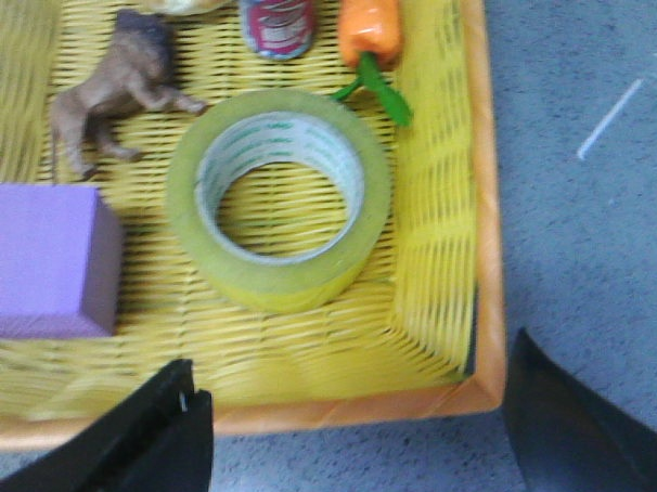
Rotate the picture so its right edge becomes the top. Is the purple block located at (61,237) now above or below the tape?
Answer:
below
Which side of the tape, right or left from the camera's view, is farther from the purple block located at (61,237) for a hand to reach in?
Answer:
right
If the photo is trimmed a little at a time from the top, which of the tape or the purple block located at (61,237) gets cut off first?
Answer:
the tape
